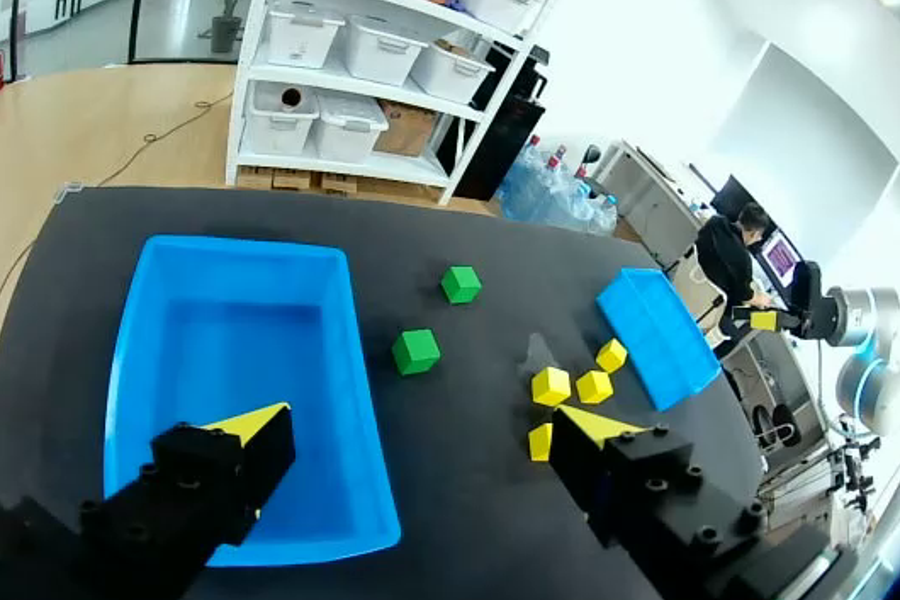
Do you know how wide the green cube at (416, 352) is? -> 0.042 metres
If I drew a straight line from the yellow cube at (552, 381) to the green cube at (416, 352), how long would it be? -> 0.151 metres
